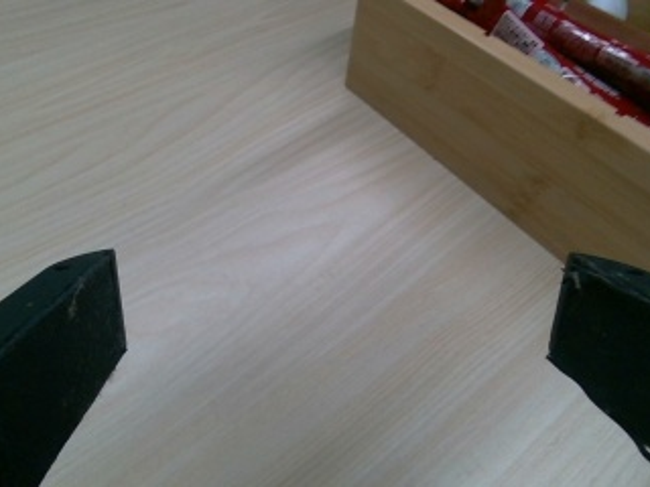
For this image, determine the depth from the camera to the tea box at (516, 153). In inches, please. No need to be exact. 9 in
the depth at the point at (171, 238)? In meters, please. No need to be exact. 0.23 m
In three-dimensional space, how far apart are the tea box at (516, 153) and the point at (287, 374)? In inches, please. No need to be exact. 6 in
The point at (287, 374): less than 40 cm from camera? yes
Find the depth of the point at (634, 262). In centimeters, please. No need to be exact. 21 cm
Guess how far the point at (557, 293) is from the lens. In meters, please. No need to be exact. 0.23 m
